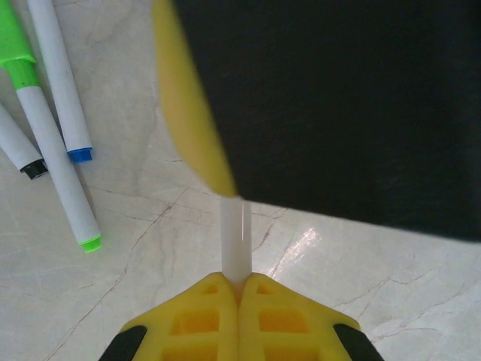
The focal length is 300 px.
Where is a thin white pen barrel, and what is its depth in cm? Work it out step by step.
Location: (68, 184)
Opposite edges: (28, 87), (89, 239)
Span in pixels = sqrt((89 - 28)**2 + (239 - 87)**2) = 164 px
True span ~ 6.7 cm
Distance = focal length * true span / span in pixels = 300 * 6.7 / 164 = 12.3 cm
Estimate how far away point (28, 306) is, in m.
0.130
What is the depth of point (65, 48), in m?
0.128
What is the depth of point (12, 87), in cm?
12.3
